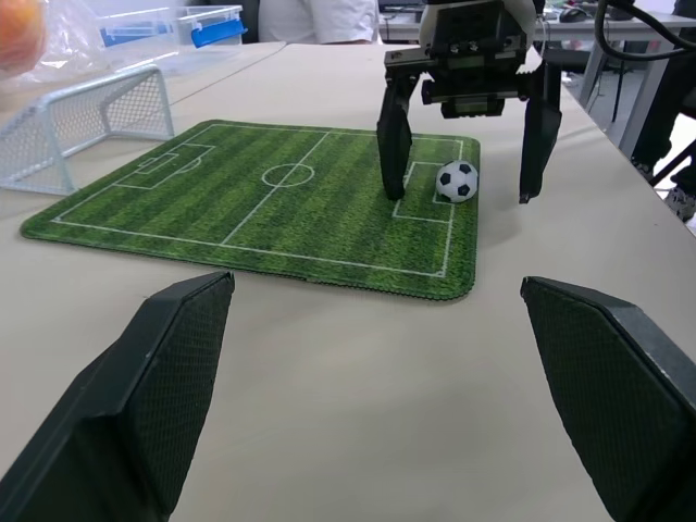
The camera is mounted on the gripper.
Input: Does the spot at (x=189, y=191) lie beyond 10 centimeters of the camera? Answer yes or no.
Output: Yes.
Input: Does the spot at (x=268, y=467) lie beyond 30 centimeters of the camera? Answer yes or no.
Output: No.
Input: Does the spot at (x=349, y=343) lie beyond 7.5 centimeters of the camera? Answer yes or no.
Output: Yes.
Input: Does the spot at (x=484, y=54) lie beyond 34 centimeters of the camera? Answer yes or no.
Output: No.
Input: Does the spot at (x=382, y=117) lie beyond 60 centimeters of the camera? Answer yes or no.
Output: No.
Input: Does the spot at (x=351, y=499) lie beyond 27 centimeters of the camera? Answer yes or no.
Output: No.
